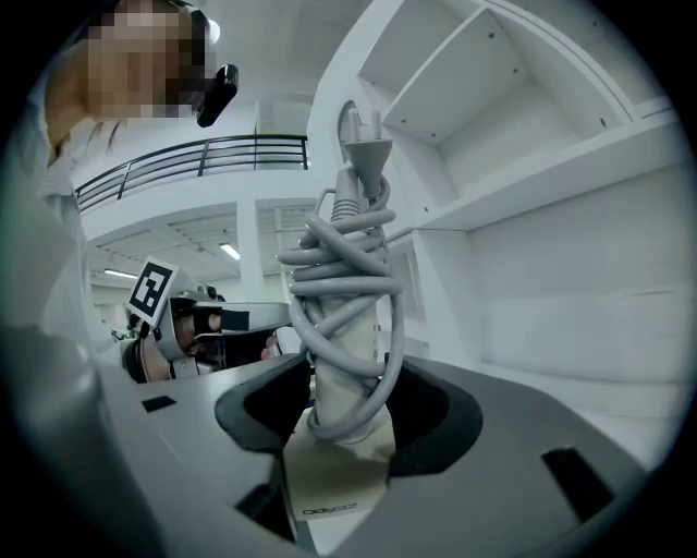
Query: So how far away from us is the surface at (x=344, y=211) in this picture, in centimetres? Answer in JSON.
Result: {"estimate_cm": 8.2}
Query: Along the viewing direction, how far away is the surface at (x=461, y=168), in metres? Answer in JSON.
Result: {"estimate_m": 0.386}
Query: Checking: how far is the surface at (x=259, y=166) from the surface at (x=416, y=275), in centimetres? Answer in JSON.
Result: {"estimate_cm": 246.8}
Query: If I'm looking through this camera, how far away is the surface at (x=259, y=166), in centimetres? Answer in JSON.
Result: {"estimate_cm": 185.6}
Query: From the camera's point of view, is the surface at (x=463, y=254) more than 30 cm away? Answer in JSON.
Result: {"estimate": true}
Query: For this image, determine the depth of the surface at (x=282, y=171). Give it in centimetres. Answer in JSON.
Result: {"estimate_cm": 177.1}
